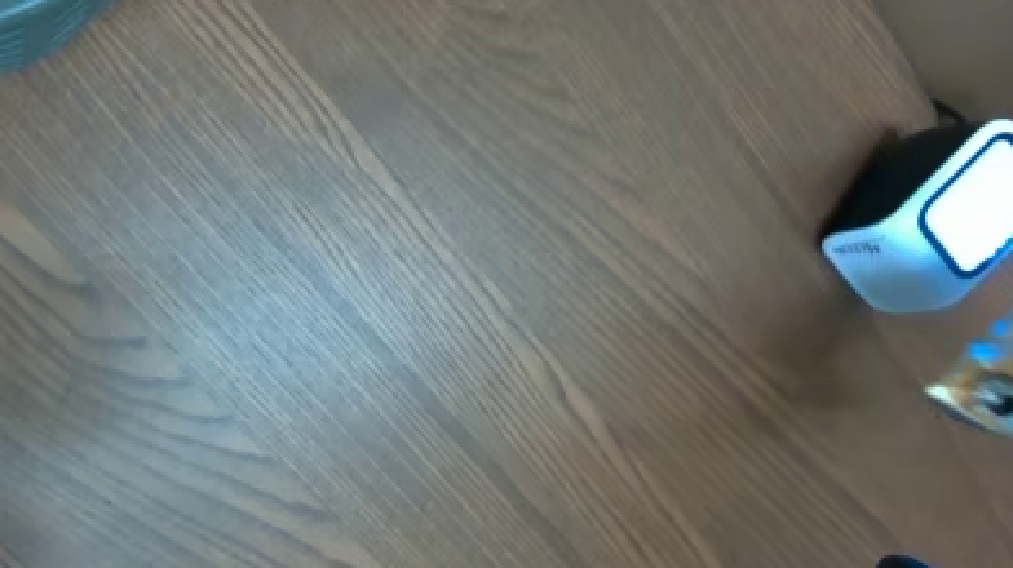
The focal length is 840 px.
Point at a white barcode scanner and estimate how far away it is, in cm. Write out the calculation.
Position in the image: (949, 200)
Edge pixels: (882, 150), (993, 266)
Size in pixels = √((993 − 882)² + (266 − 150)²) = 161 px
Physical size ≈ 11.0 cm
Depth = focal length × physical size ÷ size in pixels = 840 × 11.0 ÷ 161 = 57.4 cm
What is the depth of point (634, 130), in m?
0.541
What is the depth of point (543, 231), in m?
0.519
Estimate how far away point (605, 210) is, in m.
0.535
